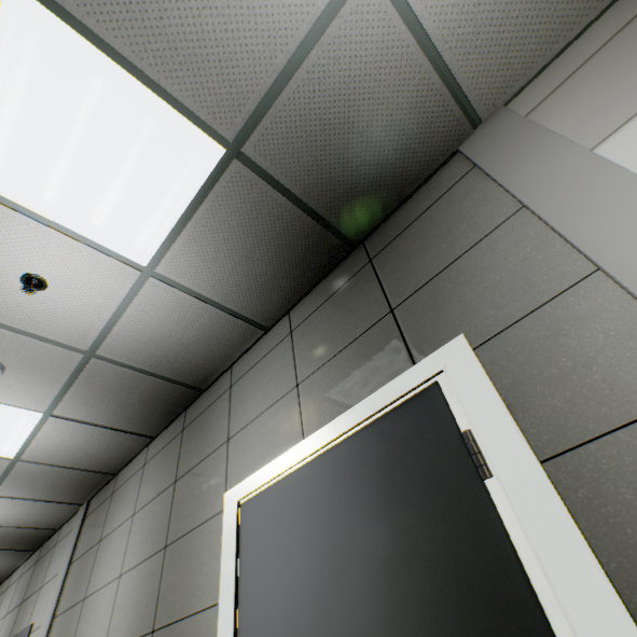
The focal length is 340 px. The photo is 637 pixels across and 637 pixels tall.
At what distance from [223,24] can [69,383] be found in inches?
114

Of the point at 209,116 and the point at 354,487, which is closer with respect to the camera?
the point at 354,487

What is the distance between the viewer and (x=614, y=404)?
3.33 feet

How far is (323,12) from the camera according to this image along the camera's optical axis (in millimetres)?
1552

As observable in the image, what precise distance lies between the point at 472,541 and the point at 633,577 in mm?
412

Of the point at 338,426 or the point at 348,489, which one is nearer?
the point at 348,489

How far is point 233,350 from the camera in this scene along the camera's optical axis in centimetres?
298

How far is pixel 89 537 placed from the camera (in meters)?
4.01

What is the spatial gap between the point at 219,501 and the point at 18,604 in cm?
534

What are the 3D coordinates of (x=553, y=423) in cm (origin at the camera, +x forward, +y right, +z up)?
(111, 78, -35)

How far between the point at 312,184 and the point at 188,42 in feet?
2.80

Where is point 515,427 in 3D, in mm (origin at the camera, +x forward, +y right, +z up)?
(1169, 685, -378)

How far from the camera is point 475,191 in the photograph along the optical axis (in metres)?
1.82

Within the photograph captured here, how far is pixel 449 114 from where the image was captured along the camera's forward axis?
6.22 feet

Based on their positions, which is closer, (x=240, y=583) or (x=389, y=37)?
(x=389, y=37)

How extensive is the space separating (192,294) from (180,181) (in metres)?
0.83

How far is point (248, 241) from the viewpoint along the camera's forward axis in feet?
7.47

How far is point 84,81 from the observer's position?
161 cm

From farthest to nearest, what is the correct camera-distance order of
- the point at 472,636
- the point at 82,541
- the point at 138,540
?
the point at 82,541
the point at 138,540
the point at 472,636

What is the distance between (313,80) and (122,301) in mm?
1883

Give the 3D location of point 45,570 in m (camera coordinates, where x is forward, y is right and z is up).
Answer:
(4.76, -3.69, -3.43)

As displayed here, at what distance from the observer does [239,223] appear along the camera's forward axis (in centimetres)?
218

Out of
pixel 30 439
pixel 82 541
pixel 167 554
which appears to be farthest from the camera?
pixel 82 541
